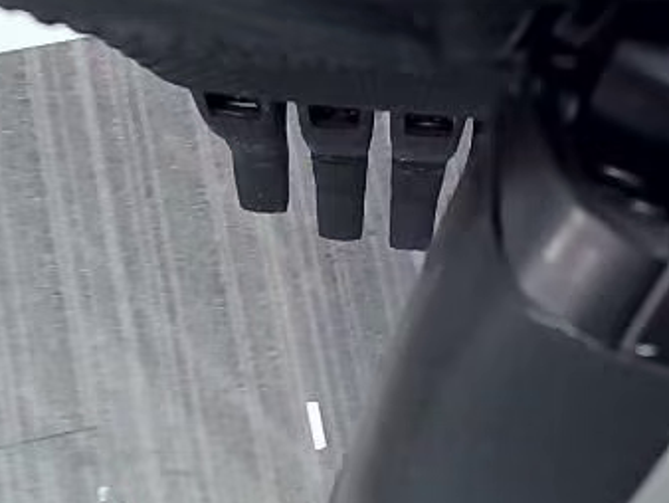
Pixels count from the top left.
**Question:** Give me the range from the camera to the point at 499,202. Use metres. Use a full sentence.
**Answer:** The depth of the point at 499,202 is 0.059 metres.

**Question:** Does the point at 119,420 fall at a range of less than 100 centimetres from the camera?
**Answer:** Yes

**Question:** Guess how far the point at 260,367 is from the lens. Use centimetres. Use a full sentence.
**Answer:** The range from the camera to the point at 260,367 is 65.9 centimetres.

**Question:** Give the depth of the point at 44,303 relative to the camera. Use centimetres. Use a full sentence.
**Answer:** The camera sees the point at 44,303 at a depth of 70.3 centimetres.

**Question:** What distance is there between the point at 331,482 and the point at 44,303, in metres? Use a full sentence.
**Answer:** Measured in 3D, the distance from the point at 331,482 to the point at 44,303 is 0.359 metres.

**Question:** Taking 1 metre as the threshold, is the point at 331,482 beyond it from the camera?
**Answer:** No

